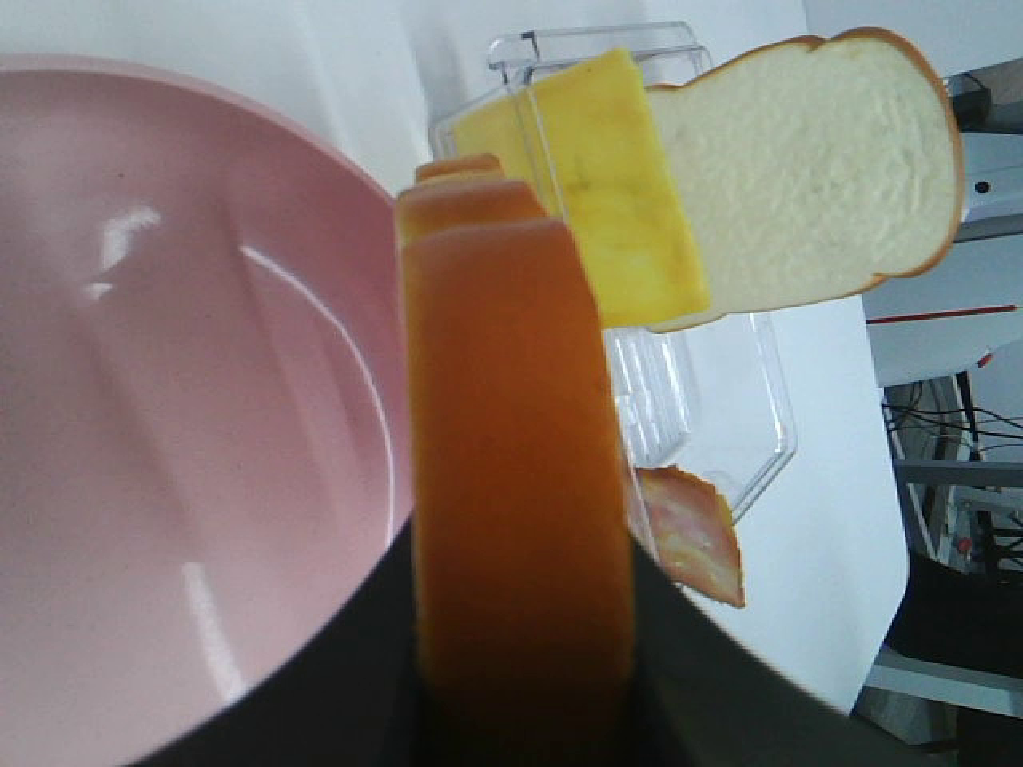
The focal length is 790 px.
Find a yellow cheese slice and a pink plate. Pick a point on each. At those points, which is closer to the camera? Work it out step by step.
Yellow cheese slice: pixel (619, 203), depth ≈ 24.1 cm
Pink plate: pixel (203, 430), depth ≈ 20.7 cm
Compare the depths: 20.7 < 24.1
Answer: pink plate
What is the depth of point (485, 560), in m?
0.069
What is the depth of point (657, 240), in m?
0.239
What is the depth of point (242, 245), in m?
0.215
